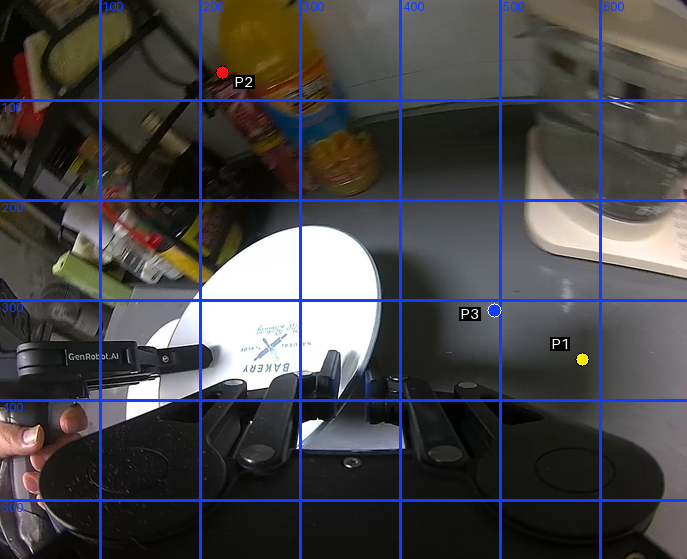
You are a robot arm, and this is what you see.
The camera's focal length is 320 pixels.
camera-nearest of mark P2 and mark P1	Mark P1
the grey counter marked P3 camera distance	246 mm
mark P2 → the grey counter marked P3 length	357 mm
